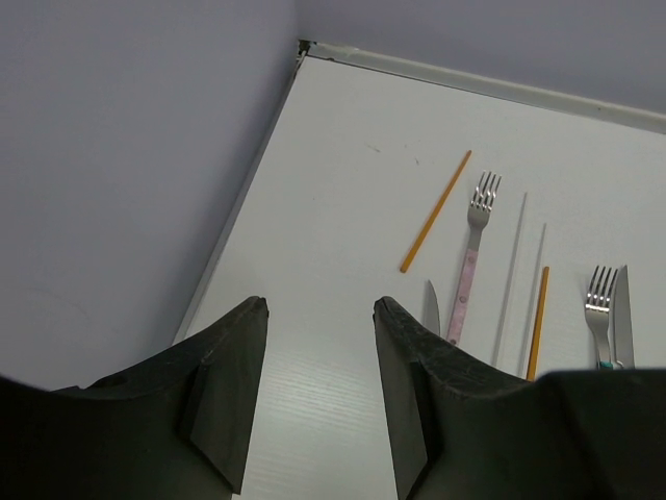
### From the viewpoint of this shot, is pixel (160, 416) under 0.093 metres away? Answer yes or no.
Yes

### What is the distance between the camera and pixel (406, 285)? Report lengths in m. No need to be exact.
~0.43 metres

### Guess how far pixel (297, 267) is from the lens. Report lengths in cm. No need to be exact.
~43 centimetres

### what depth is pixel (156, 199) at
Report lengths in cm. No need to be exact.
~34 centimetres

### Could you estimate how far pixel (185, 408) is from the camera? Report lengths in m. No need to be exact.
~0.07 metres

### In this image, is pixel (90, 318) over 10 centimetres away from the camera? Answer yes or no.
Yes

